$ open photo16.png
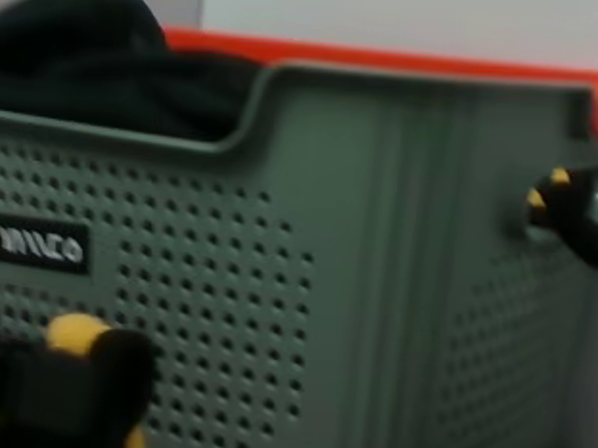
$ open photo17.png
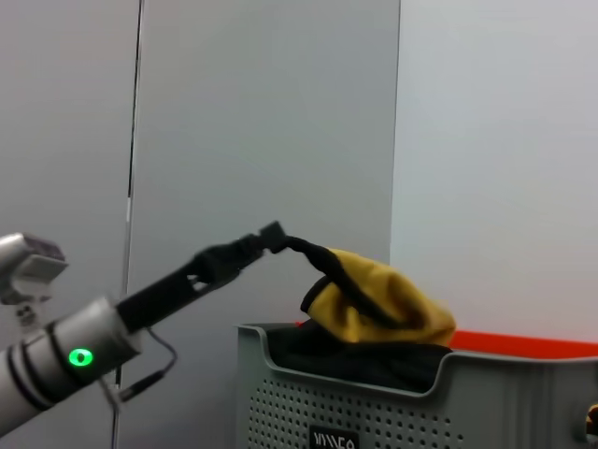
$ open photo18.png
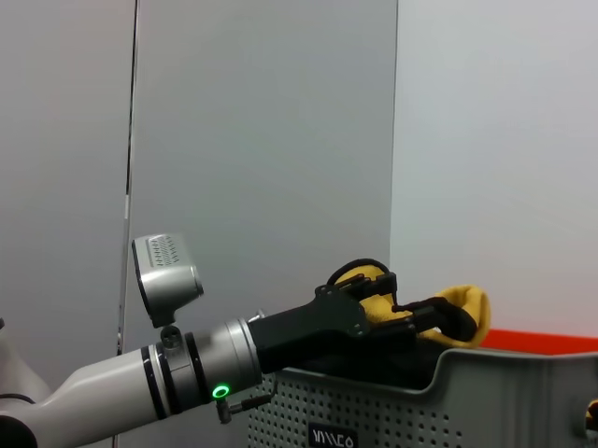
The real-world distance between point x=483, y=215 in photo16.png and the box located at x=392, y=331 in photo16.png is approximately 2 inches.
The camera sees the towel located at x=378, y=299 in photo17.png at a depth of 21 inches.
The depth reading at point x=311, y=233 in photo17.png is 33 inches.
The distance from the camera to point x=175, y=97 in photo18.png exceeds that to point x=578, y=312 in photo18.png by 5 inches.
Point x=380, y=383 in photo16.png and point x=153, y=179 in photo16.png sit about 5 inches from each other.
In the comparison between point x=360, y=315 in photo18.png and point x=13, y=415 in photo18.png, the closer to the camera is point x=13, y=415 in photo18.png.
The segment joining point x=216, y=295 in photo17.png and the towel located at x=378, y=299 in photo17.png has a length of 12 inches.
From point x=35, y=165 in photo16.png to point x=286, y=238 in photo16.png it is 5 inches.
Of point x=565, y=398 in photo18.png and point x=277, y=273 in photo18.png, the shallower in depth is point x=565, y=398 in photo18.png.
